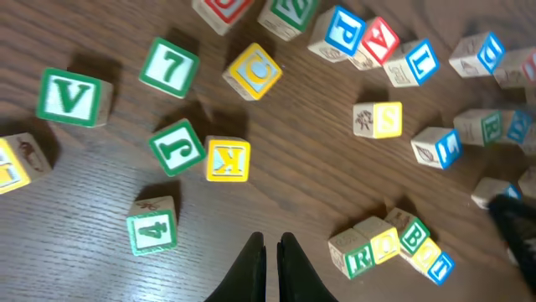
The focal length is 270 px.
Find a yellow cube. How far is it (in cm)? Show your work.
Pixel: (254, 72)
Opposite edges: (237, 58), (269, 89)
Size in pixels = √((269 − 237)² + (89 − 58)²) = 45 px
Physical size ≈ 3.1 cm
Depth = focal length × physical size ÷ size in pixels = 270 × 3.1 ÷ 45 = 18.6 cm
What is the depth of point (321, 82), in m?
0.245
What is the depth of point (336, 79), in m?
0.249
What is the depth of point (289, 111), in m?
0.240
